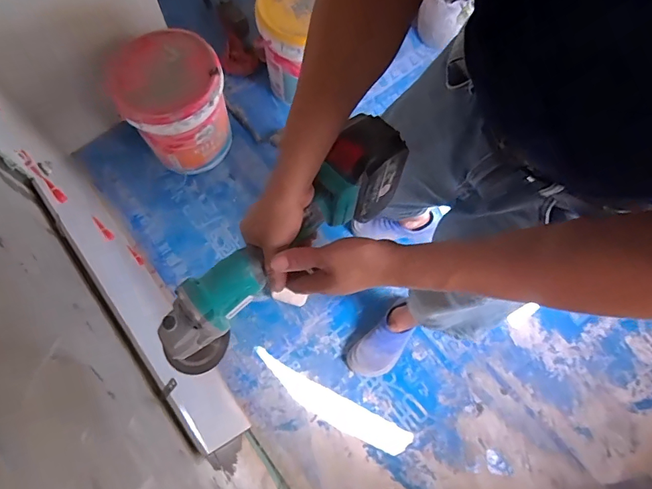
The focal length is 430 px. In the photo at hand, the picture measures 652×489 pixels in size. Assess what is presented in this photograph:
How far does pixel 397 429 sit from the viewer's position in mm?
1201

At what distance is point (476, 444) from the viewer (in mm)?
1188

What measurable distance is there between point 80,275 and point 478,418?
1.068 metres

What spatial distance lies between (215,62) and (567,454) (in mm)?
1402

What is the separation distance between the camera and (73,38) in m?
1.112

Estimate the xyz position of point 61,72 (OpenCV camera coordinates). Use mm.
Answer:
(-766, -500, 1162)

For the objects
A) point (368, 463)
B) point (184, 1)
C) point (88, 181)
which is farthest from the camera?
point (184, 1)

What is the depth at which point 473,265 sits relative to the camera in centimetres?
39.8

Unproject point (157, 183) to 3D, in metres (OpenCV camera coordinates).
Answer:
(-0.565, -0.202, 1.373)

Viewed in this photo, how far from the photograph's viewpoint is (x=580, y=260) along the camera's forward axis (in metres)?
0.357

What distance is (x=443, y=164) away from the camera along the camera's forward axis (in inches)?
26.13

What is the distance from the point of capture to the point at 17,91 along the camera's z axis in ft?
3.610

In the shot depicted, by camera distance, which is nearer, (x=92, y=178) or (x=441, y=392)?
(x=441, y=392)

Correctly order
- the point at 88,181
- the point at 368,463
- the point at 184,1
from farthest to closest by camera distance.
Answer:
the point at 184,1, the point at 88,181, the point at 368,463

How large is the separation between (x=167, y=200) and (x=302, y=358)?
2.189ft

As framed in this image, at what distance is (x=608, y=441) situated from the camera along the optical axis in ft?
3.961

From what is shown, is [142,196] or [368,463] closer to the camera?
[368,463]

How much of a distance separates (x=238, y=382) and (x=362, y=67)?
3.296 feet

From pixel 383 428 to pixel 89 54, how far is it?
1363 mm

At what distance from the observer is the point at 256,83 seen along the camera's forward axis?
5.053 feet

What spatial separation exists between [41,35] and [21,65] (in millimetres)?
100

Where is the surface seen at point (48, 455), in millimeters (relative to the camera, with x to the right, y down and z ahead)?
(-223, 170, 322)
